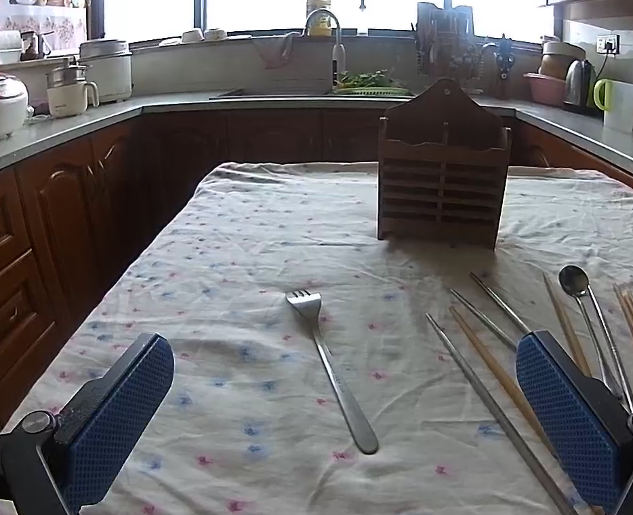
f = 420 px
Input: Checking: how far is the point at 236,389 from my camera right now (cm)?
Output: about 27.2 cm
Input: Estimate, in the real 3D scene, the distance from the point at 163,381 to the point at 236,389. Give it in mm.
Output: about 177 mm
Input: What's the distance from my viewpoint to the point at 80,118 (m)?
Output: about 1.238 m
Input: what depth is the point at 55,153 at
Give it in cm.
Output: about 100.3 cm
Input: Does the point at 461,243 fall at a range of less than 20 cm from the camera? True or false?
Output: false
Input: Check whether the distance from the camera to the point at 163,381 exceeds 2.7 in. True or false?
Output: true
